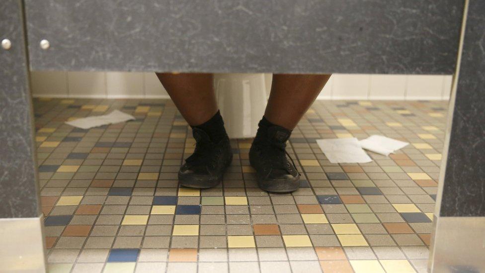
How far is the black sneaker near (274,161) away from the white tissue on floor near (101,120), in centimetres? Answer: 69.4 centimetres
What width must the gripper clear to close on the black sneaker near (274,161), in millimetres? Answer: 90 millimetres
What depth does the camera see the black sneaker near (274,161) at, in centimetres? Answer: 166.7 centimetres
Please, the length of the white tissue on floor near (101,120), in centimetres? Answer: 20.1 centimetres
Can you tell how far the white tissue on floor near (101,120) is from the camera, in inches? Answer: 84.6 inches
